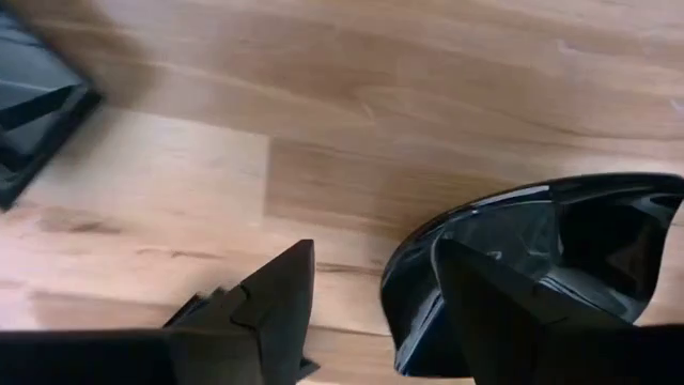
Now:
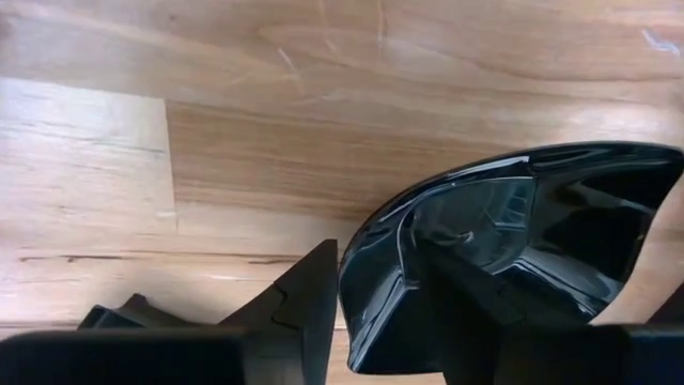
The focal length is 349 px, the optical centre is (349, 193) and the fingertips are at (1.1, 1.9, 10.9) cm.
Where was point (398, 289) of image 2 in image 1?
[439, 302]
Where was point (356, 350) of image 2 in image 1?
[398, 353]
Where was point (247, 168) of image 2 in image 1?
[325, 192]
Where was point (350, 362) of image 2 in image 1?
[395, 365]
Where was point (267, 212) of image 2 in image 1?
[334, 228]
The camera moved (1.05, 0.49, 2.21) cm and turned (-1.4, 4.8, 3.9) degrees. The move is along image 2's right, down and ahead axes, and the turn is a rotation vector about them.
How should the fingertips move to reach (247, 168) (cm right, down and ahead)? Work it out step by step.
Same point in image 1: (325, 192)
Lens distortion: small
With the camera's turn undone = (325, 192) rotated by (1.4, -4.8, -3.9) degrees = (295, 186)
Disparity in x = 295 − 247 = 48 px
Pixels from centre = 295 − 349 = -54 px
Depth = (focal length × move right − pixels from centre × move ahead) / disparity = (349 × 1.05 − (-54) × 2.21) / 48 = (366.45 − (-119.34)) / 48 = 485.79 / 48 = 10.1 cm
Right of the camera = (x − centre x) × depth / focal length = (247 − 349) × 10.1 / 349 = -3.0 cm
Down from the camera = (y − centre y) × depth / focal length = (168 − 193) × 10.1 / 349 = -0.7 cm
Offset = (right, down, depth) − fingertips = (-3.0, -0.7, 10.1) − (1.1, 1.9, 10.9) = (-4.1, -2.6, -0.8) cm
Would the fingertips close on that exact spot? no
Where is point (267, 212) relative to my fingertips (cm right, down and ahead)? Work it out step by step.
Same point in image 1: (334, 228)
Lens distortion: small
With the camera's turn undone = (334, 228) rotated by (1.4, -4.8, -3.9) degrees = (307, 222)
Disparity in x = 307 − 267 = 40 px
Pixels from centre = 307 − 349 = -42 px
Depth = (focal length × move right − pixels from centre × move ahead) / disparity = (349 × 1.05 − (-42) × 2.21) / 40 = (366.45 − (-92.82)) / 40 = 459.27 / 40 = 11.5 cm
Right of the camera = (x − centre x) × depth / focal length = (267 − 349) × 11.5 / 349 = -2.7 cm
Down from the camera = (y − centre y) × depth / focal length = (212 − 193) × 11.5 / 349 = 0.6 cm
Offset = (right, down, depth) − fingertips = (-2.7, 0.6, 11.5) − (1.1, 1.9, 10.9) = (-3.8, -1.3, 0.6) cm
Would the fingertips close on that exact spot? maybe
